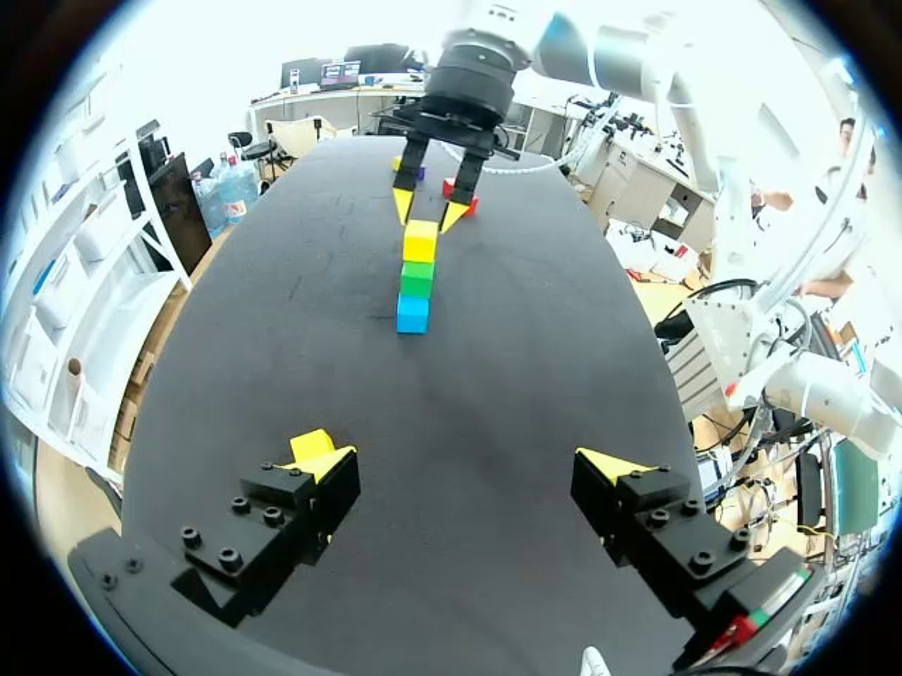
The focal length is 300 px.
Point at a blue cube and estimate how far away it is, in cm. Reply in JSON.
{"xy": [412, 309], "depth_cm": 28.9}
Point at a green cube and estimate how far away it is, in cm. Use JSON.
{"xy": [417, 275], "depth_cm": 27.7}
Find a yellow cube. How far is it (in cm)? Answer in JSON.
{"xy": [420, 233], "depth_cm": 26.7}
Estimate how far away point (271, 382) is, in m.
0.25
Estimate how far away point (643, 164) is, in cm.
139.1
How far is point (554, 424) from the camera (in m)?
0.28
